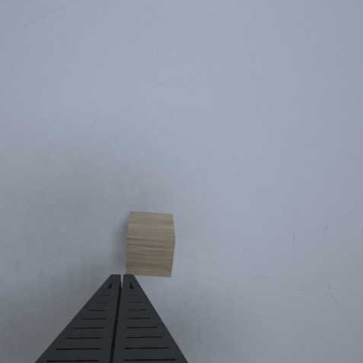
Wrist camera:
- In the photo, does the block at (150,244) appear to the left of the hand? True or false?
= false
